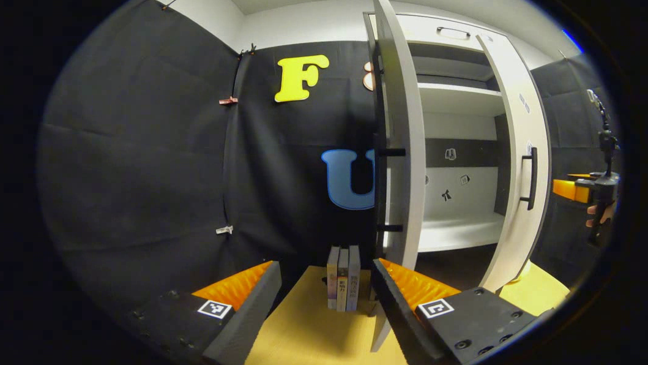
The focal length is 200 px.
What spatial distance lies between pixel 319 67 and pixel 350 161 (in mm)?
600

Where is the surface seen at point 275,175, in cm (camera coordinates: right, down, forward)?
(-23.4, -3.7, 92.4)

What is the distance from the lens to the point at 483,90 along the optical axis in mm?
362

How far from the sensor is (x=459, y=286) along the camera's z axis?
0.425 metres

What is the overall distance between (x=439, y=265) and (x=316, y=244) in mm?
595

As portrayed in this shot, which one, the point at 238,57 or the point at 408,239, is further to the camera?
the point at 238,57

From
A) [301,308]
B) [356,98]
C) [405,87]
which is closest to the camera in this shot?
[405,87]

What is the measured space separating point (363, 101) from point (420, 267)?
0.859 m

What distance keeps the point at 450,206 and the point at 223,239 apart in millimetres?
1016

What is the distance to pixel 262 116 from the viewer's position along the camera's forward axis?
0.899 m

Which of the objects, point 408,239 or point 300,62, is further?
point 300,62

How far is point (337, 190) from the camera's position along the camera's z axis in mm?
911

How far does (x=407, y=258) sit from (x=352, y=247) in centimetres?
52.6

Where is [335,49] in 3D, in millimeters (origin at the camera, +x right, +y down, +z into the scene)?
(60, -825, 847)

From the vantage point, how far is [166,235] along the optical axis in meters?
0.517

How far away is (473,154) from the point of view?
60.4 cm

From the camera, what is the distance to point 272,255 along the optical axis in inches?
38.04

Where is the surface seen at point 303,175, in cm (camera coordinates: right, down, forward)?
(-9.6, -3.7, 92.3)

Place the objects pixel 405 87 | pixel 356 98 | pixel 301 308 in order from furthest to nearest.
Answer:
pixel 356 98 > pixel 301 308 > pixel 405 87

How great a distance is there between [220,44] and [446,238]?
1.372 meters

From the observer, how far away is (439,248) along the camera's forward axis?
0.400 m

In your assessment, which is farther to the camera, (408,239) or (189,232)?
(189,232)

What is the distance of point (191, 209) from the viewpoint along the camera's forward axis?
656 mm
